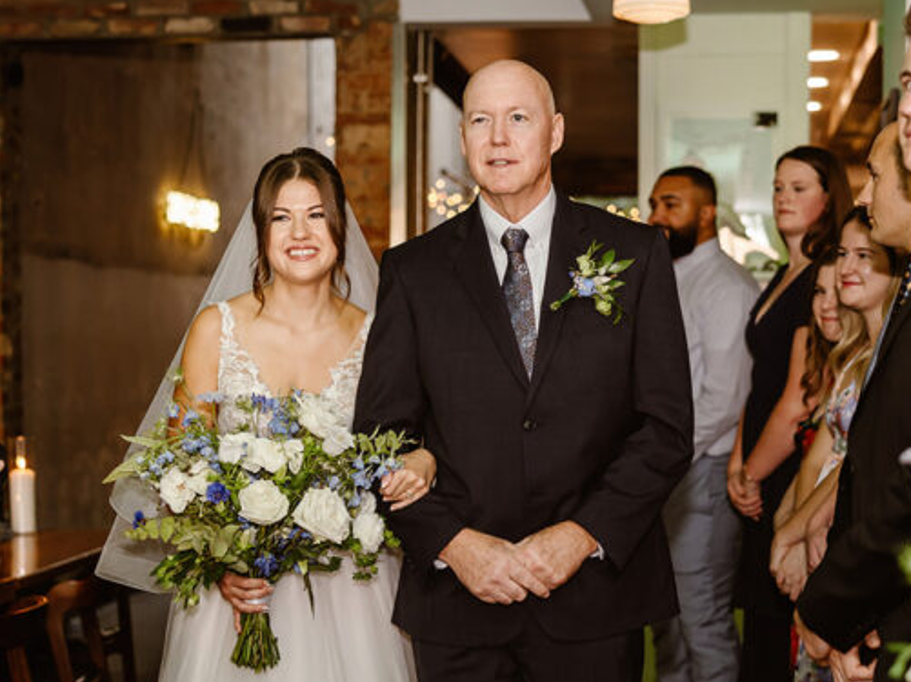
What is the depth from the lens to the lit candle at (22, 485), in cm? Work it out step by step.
Edges: (19, 435), (23, 535)
Actual size across the line of sight ≈ 35.3 cm
Size in the image = √((23 − 19)² + (535 − 435)²) = 100 px
Focal length ≈ 1450 px
Depth = focal length × actual size ÷ size in the image = 1450 × 35.3 ÷ 100 = 511.8 cm
